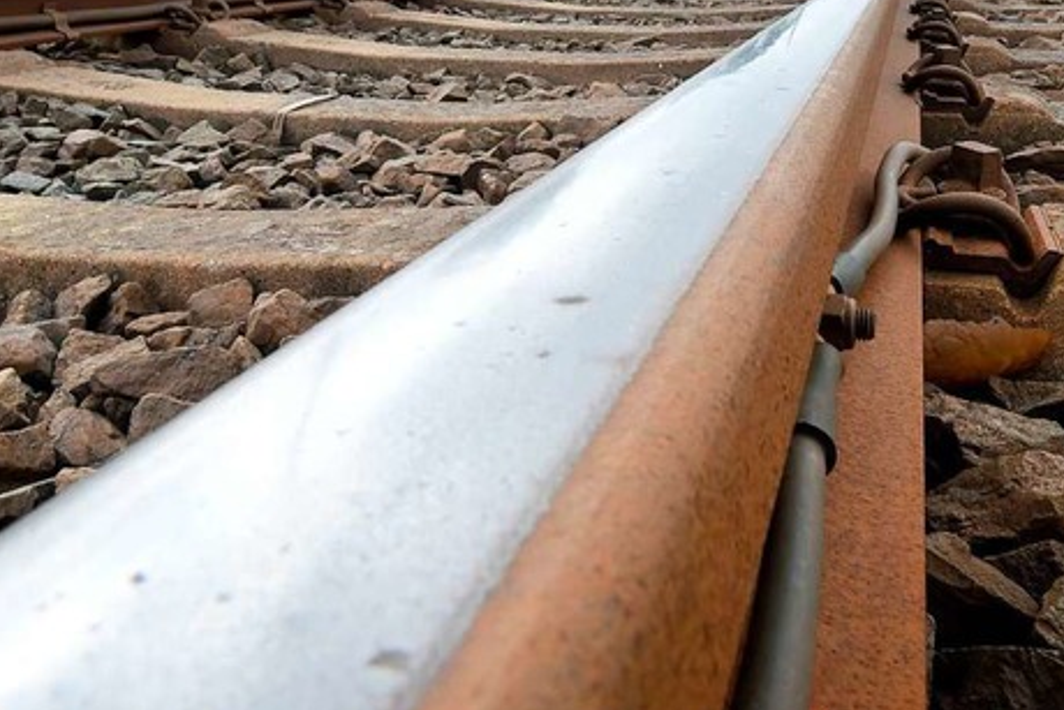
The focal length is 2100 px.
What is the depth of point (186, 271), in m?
1.582
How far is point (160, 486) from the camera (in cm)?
82.0
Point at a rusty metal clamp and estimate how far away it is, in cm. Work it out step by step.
Location: (977, 218)
Edge pixels: (912, 163), (1046, 278)
Size in pixels = sqrt((1046 - 912)^2 + (278 - 163)^2) = 177 px
True size ≈ 13.0 cm
Distance from the camera = focal length * true size / size in pixels = 2100 * 13.0 / 177 = 154.2 cm
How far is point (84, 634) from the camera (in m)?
0.769
